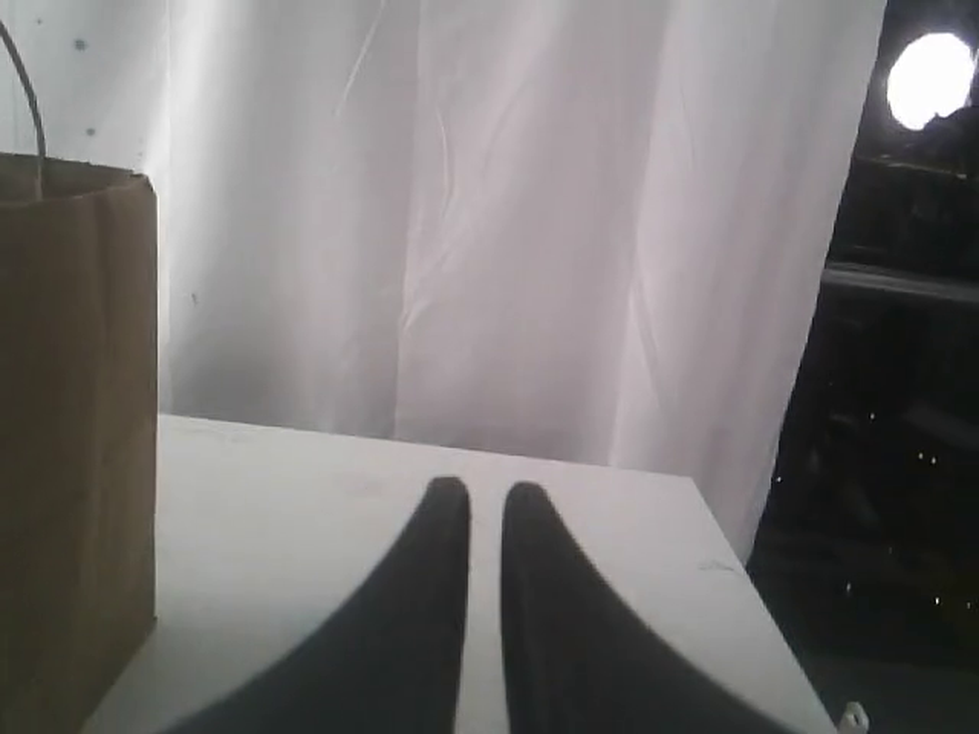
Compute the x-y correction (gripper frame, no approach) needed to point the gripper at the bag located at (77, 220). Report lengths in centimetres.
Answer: left 16.5, up 0.7
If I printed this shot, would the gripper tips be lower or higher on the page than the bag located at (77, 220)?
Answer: lower
